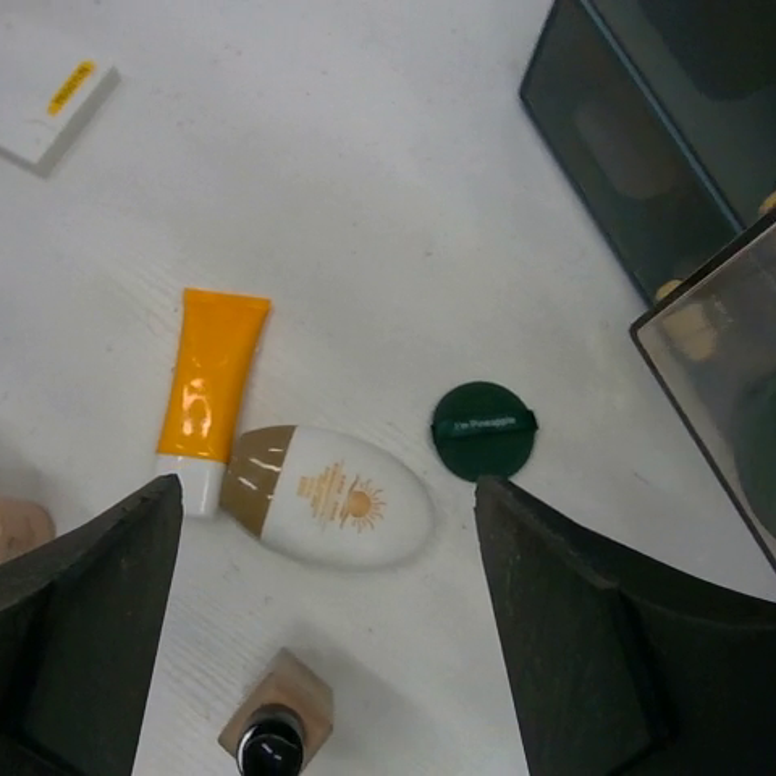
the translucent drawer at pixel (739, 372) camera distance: 28 cm
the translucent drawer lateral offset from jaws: Right 18 cm
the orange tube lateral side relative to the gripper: Left
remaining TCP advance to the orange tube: 12 cm
